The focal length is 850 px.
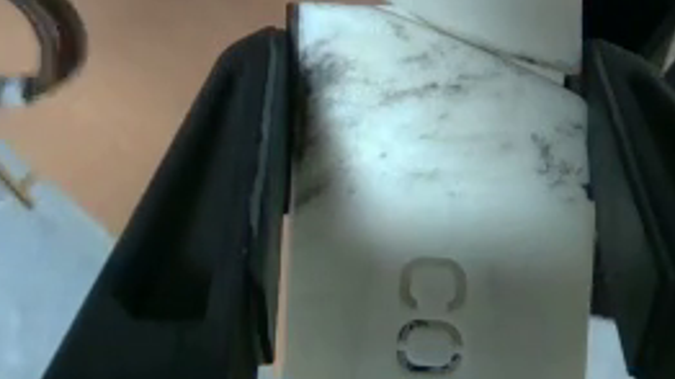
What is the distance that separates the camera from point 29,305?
1.32 m

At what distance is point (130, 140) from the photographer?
487 mm

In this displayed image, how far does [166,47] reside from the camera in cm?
51.7

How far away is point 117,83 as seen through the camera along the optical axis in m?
0.51

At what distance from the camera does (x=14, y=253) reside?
1.36 m

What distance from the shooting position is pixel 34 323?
1.31 m

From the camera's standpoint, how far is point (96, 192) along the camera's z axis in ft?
1.55

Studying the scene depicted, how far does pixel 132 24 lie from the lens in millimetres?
532
